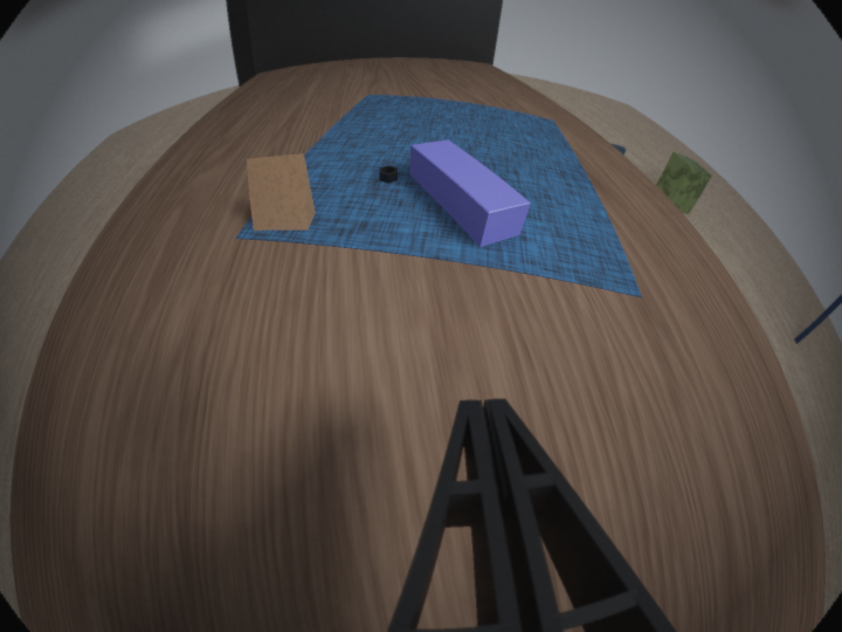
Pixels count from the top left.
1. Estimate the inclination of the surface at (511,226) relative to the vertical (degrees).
0
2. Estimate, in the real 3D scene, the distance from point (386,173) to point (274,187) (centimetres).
9.6
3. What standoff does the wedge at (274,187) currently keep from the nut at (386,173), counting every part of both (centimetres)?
6.6
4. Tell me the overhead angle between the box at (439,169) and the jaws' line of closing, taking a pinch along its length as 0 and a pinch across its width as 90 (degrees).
62
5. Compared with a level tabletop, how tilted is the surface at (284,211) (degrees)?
69
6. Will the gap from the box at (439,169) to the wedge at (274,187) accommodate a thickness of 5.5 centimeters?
yes
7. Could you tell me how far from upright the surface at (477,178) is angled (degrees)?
90
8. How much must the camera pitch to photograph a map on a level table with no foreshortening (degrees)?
35
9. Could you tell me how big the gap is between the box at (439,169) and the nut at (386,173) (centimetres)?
1.1
